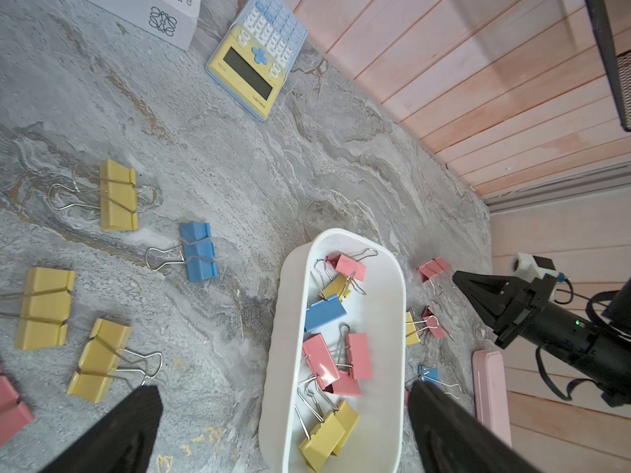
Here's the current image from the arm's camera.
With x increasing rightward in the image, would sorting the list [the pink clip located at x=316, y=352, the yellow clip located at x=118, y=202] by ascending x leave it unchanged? no
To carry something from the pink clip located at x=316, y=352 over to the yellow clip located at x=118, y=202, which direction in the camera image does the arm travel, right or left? left
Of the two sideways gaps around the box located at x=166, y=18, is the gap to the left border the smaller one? yes
